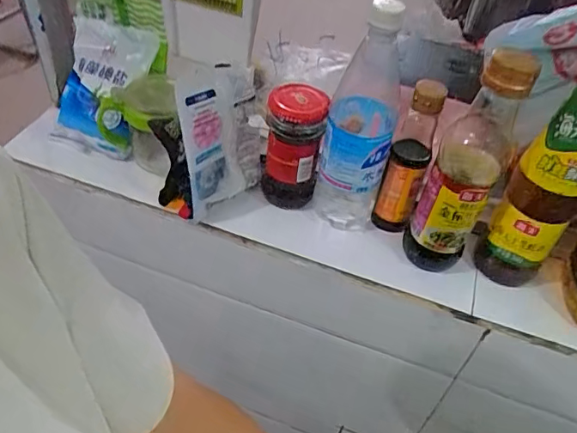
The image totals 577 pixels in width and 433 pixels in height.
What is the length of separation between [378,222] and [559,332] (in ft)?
0.706

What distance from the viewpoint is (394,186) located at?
543 millimetres

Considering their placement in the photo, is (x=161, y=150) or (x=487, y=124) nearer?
(x=487, y=124)

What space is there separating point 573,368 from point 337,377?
0.288 m

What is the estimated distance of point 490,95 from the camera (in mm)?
412

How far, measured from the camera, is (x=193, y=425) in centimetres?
35.5

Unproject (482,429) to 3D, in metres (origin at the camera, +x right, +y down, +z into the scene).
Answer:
(0.248, 0.274, 0.641)

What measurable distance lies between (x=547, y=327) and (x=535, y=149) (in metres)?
0.184

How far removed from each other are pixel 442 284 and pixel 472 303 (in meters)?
0.035

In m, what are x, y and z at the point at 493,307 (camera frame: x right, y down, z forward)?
(0.211, 0.093, 0.514)

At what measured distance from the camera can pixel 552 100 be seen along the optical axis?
0.545m

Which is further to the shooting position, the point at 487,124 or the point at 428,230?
the point at 428,230

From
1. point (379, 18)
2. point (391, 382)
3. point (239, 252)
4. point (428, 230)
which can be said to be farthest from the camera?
point (391, 382)

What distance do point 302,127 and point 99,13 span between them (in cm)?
29.7

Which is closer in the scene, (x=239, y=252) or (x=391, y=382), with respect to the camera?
(x=239, y=252)

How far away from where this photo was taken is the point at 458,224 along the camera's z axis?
0.481 meters

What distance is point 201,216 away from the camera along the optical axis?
0.562 metres

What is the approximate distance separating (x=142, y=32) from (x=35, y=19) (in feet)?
0.473

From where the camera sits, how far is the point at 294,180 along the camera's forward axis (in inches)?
22.19

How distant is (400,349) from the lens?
0.592 m

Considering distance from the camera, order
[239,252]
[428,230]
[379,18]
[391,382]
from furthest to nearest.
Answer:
1. [391,382]
2. [239,252]
3. [428,230]
4. [379,18]

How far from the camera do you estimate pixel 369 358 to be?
24.74 inches

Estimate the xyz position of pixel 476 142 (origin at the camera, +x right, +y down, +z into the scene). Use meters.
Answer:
(0.173, -0.069, 0.461)
